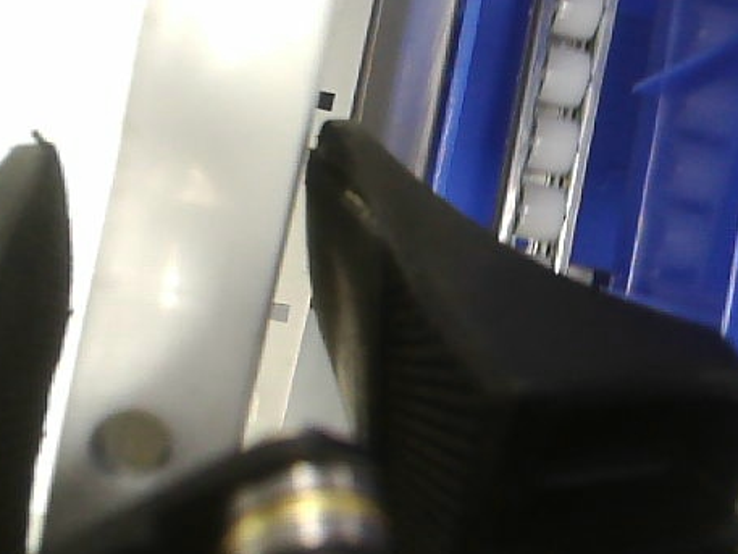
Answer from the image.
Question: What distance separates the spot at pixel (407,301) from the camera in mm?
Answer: 79 mm

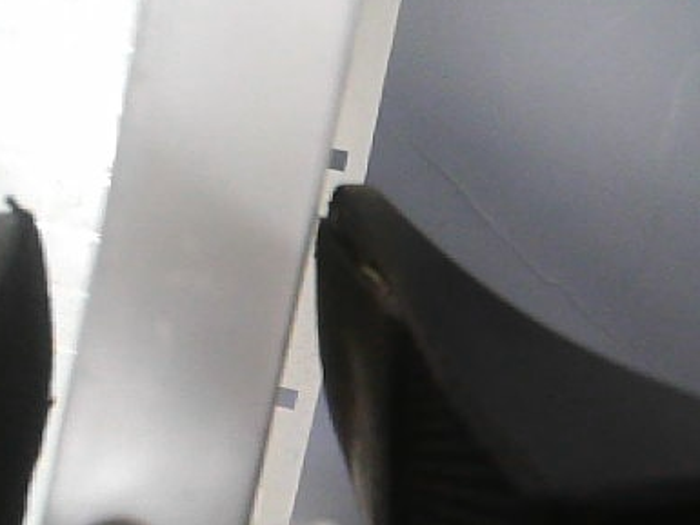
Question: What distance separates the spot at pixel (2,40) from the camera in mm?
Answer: 258 mm

